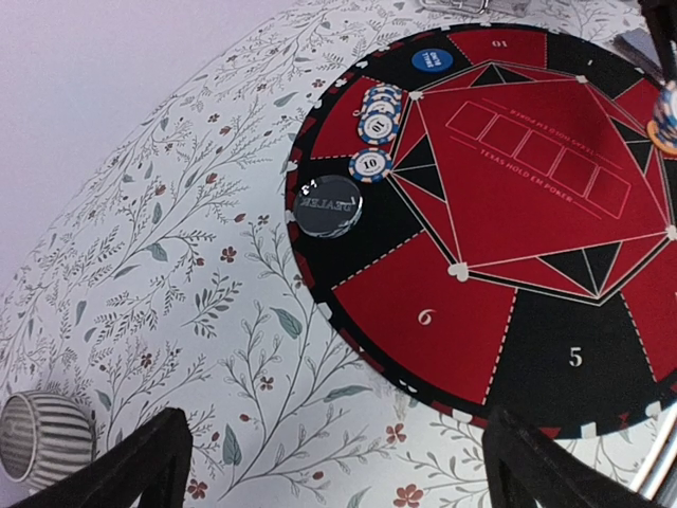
How far is it from the fingertips to the blue disc at (434, 60)?
1. 65 centimetres
2. 41 centimetres
2
Determine whether the chip at (370, 166) is positioned to the right of the gripper in the frame.
1. No
2. Yes
2
In image space from the wrist cam, does the gripper go up or down toward the chip at (370, 166)?
1. up
2. down
1
